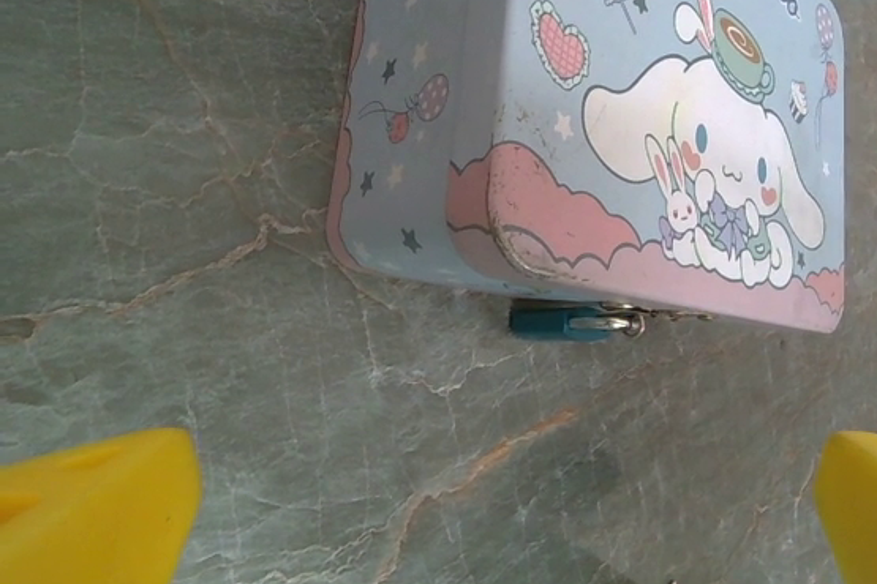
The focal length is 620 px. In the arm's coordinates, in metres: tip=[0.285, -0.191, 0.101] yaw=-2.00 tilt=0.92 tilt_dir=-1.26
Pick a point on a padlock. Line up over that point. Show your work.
Padlock: pixel (561, 318)
Going straight down, the gripper lands at: (264, 397)
Gap right in the image ≈ 0.086 m
Gap up in the image ≈ 0.019 m
Image right, in the arm's axes = (cos(yaw), sin(yaw)) = (cos(-2.00), sin(-2.00)) = (-0.416, -0.909)
Image up, in the arm's axes = (-sin(yaw), cos(yaw)) = (0.909, -0.416)
Move = gap right × image right + gap up × image up = 0.086 × (-0.416, -0.909) + 0.019 × (0.909, -0.416) = (-0.019, -0.086) m
Target = tip + move = (0.285, -0.191) + (-0.019, -0.086) = (0.266, -0.277) m
Length of the move = √((-0.019)² + (-0.086)²) = 0.088 m
Lined up already (within 0.02 m)? 0.088 ≥ 0.02, so no
